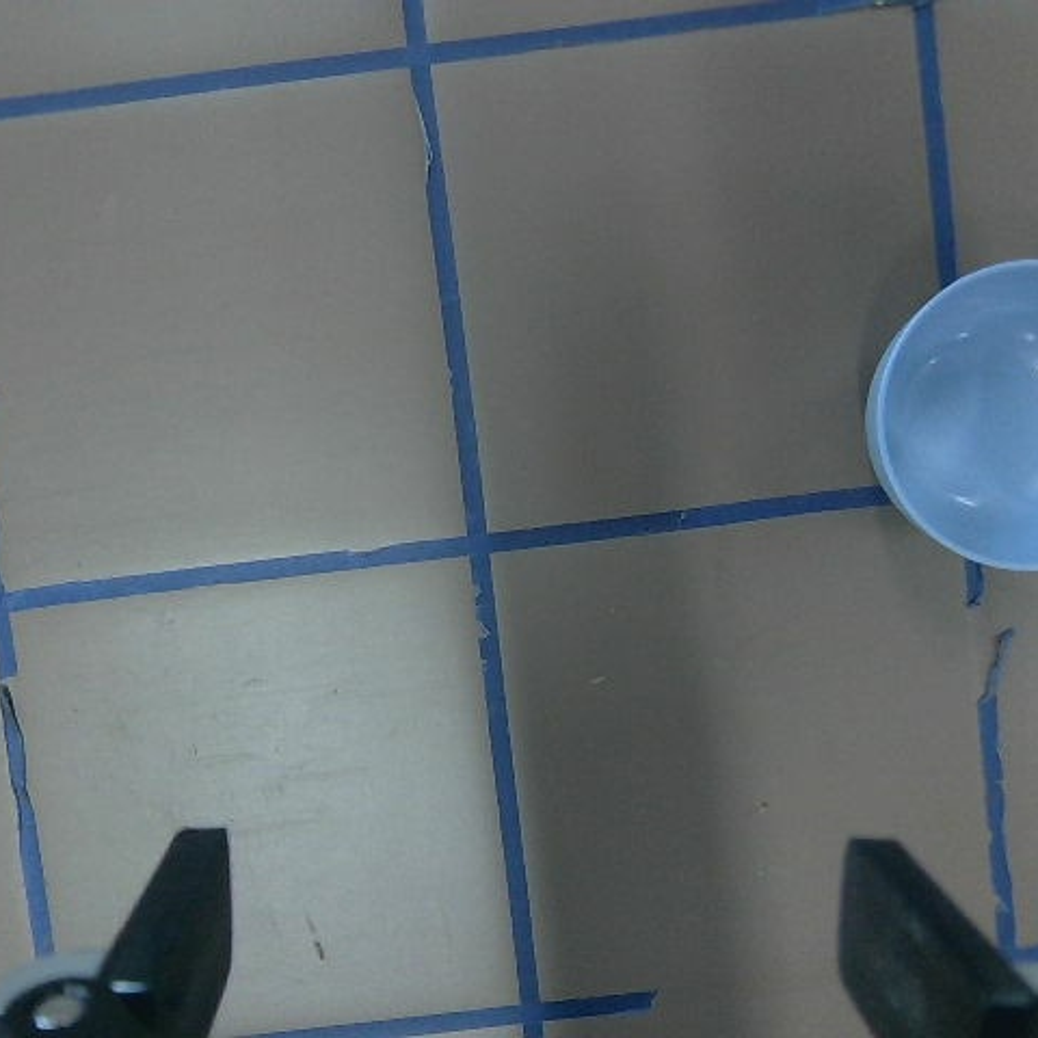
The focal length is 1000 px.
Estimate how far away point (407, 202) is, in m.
0.489
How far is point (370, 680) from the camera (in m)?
0.502
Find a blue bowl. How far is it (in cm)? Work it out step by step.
Pixel: (993, 390)
Edges: (991, 267), (991, 565)
Size in pixels = 565 − 267 = 298 px
Actual size ≈ 13.2 cm
Depth = focal length × actual size / size in pixels = 1000 × 13.2 / 298 = 44.3 cm
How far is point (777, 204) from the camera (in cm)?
48.5
